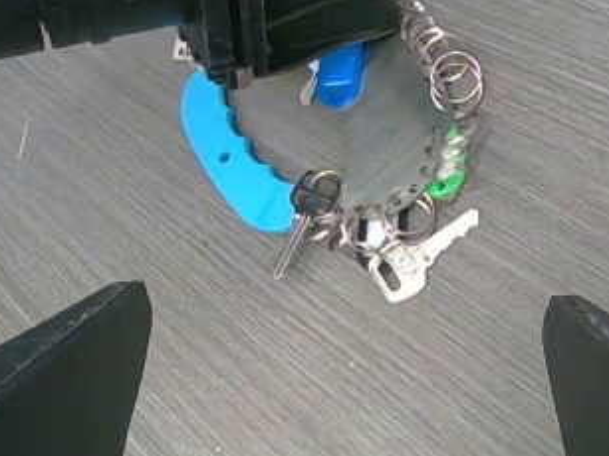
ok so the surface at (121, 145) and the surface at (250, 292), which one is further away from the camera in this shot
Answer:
the surface at (121, 145)
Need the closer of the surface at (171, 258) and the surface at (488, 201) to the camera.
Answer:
the surface at (488, 201)
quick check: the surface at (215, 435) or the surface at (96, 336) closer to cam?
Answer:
the surface at (96, 336)
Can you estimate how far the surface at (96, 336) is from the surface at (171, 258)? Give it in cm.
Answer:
about 27.6 cm
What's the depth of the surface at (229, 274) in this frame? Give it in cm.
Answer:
about 37.8 cm
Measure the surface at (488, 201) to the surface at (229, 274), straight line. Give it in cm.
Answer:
about 13.1 cm
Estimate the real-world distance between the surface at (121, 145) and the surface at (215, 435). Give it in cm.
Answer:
about 17.4 cm
